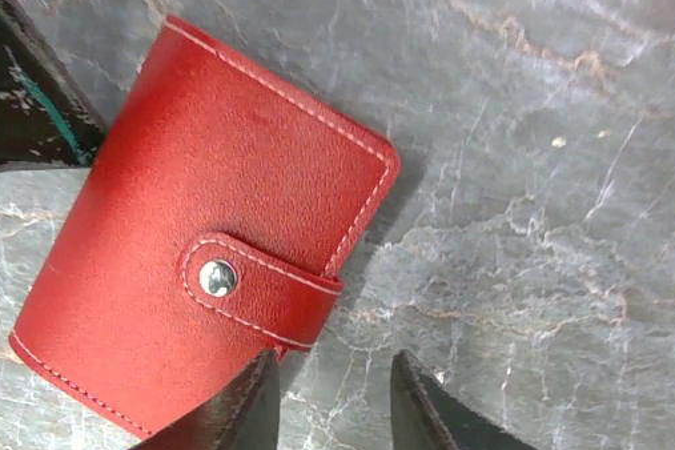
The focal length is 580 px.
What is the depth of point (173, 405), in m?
0.158
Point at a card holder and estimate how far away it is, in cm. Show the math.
Position in the image: (238, 181)
Edge pixels: (117, 423), (289, 84)
Span in the image = √((289 − 117)² + (423 − 84)²) = 380 px
Real span ≈ 10.3 cm
Depth = focal length × real span ÷ span in the image = 580 × 10.3 ÷ 380 = 15.7 cm
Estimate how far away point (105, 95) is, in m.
0.173
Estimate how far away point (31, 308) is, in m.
0.163
